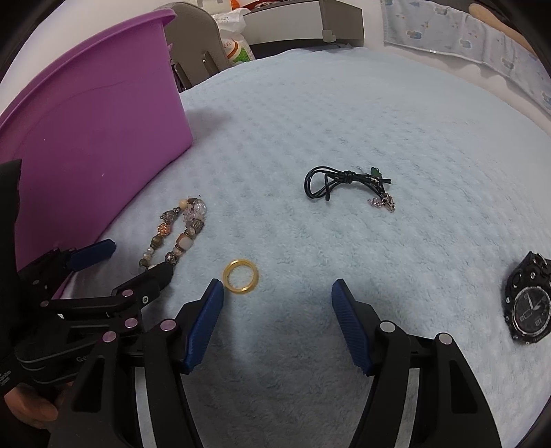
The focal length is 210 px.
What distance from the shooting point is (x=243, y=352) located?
0.10m

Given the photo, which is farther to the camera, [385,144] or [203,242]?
[385,144]

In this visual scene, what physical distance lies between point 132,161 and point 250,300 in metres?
0.19

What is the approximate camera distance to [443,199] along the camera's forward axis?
0.13 meters

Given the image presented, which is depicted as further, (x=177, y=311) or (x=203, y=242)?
(x=203, y=242)

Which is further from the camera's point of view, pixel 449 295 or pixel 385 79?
pixel 385 79

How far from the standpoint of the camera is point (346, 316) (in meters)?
0.09

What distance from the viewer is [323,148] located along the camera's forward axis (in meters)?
0.19

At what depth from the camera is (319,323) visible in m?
0.10

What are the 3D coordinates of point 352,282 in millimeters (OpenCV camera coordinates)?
(43, 27, 112)

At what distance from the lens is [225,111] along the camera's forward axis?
0.943 ft

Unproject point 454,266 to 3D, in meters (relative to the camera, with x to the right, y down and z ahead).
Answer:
(0.117, 0.021, 0.102)

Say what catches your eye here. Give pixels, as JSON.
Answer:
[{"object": "purple bin", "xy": [86, 138]}, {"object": "black watch", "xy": [529, 310]}, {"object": "bracelet", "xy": [176, 234]}, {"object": "gold ring", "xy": [240, 276]}, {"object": "grey chair", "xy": [196, 52]}, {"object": "black cord necklace", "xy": [349, 175]}]

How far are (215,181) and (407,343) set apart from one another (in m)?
0.18

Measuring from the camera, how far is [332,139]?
19.3 cm

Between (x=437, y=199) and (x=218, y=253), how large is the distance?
0.17 meters

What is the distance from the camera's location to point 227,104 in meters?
0.31

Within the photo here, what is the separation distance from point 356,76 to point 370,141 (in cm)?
29.8
